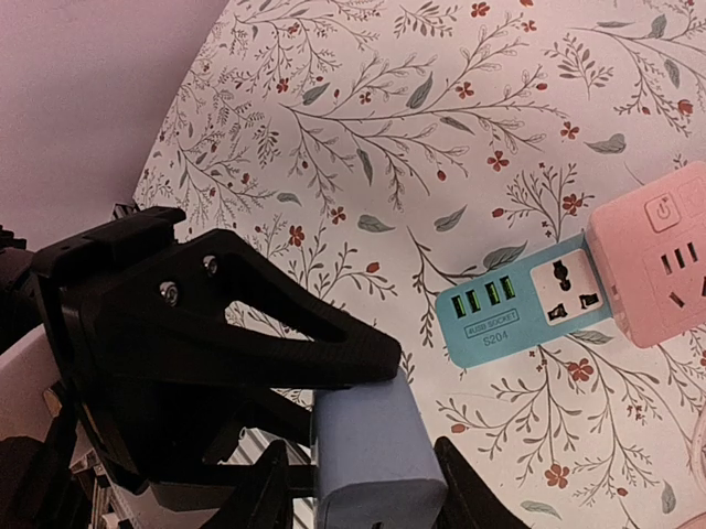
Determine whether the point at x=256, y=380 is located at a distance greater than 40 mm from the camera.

yes

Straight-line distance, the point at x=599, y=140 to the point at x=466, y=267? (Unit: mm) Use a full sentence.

The Euclidean distance from the point at x=599, y=140 to the point at x=466, y=267 measures 125 mm.

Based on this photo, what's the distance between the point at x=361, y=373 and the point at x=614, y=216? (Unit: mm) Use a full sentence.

The direct distance between the point at x=361, y=373 and the point at x=614, y=216 works out to 112 mm.

